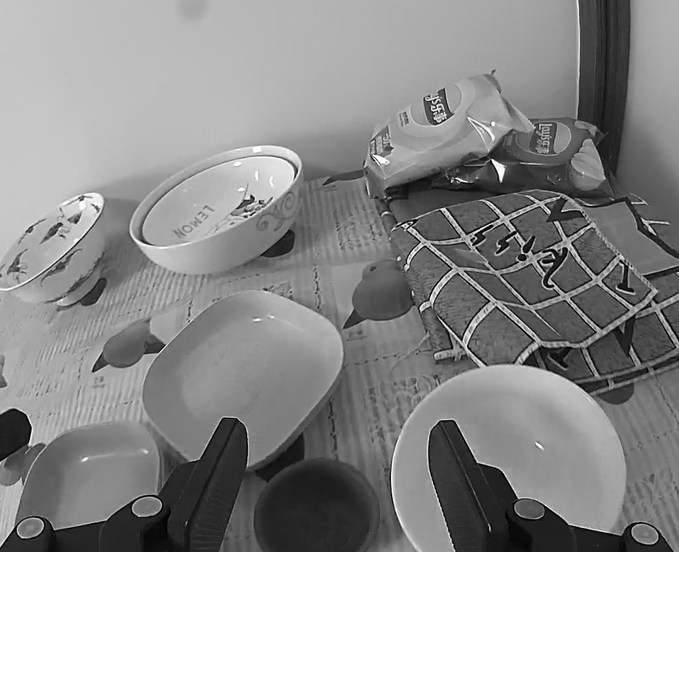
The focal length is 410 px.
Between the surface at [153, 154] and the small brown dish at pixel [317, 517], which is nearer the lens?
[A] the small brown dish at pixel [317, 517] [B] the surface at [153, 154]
A
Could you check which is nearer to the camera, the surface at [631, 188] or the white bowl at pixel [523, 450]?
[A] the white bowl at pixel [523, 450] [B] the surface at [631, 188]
A
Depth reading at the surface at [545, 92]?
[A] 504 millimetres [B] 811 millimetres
A
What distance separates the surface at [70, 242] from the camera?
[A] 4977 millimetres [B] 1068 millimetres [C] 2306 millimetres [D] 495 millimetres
D
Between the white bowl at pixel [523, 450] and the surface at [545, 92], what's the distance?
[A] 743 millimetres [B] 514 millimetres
B
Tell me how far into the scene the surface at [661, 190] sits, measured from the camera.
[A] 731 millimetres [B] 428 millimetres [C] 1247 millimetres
B
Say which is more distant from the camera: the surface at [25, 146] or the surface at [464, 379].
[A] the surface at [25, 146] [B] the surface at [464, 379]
A
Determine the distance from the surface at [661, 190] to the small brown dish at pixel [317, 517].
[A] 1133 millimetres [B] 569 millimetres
B
